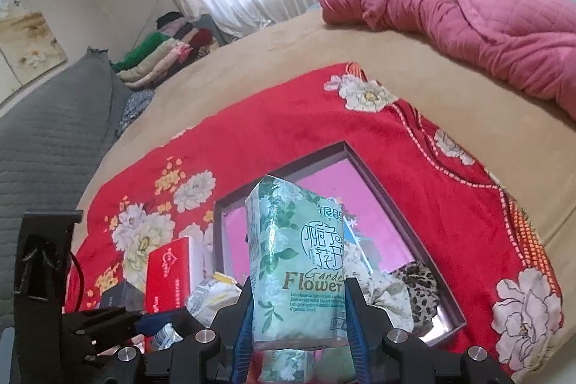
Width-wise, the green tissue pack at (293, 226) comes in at 4 centimeters.
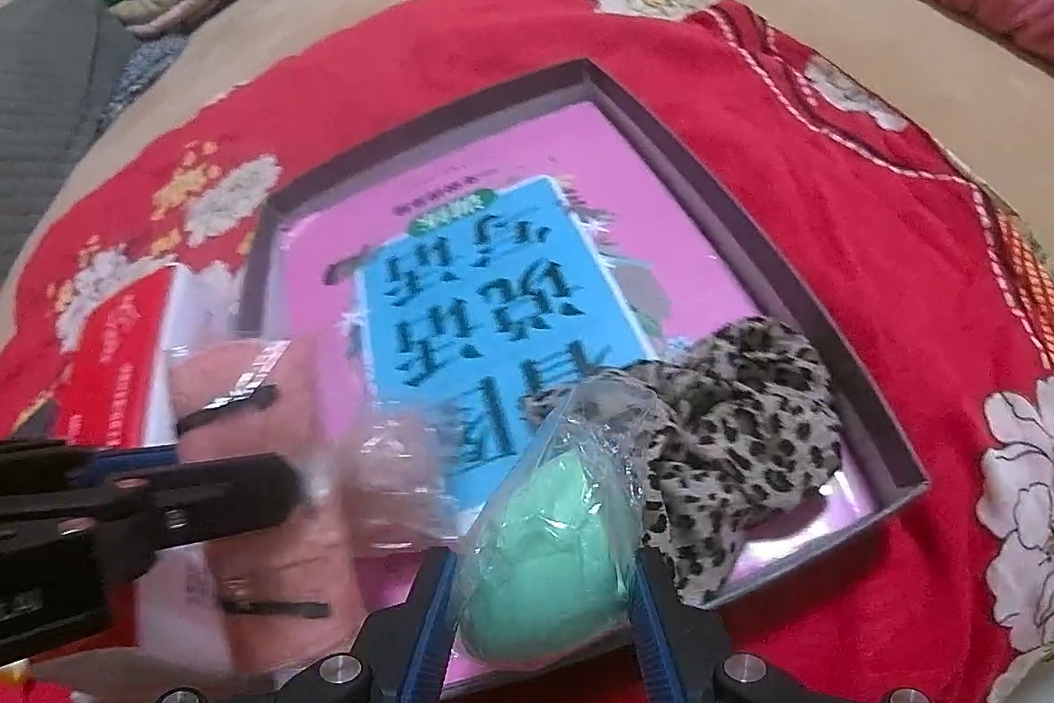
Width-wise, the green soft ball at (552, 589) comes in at 3 centimeters.
